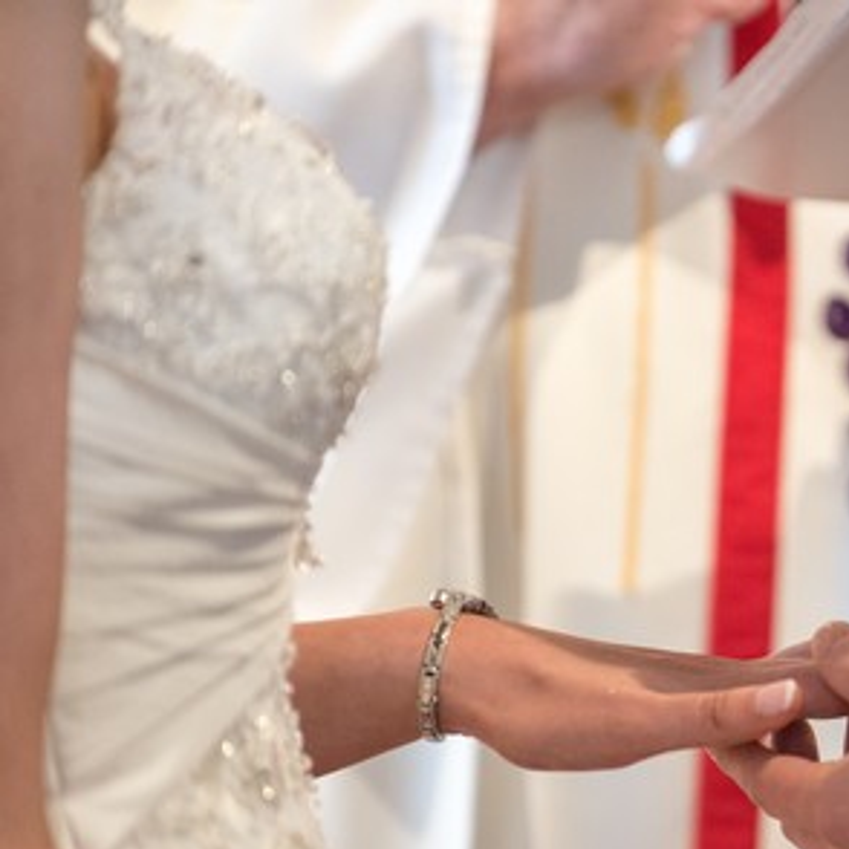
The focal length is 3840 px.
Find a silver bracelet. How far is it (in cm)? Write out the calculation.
Pixel: (440, 656)
Edges: (423, 734), (457, 590)
Size in pixels = sqrt((457 - 423)^2 + (734 - 590)^2) = 148 px
True size ≈ 4.9 cm
Distance from the camera = focal length * true size / size in pixels = 3840 * 4.9 / 148 = 127.1 cm
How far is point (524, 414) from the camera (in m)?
1.621
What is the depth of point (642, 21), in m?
1.583
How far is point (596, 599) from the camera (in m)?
1.607
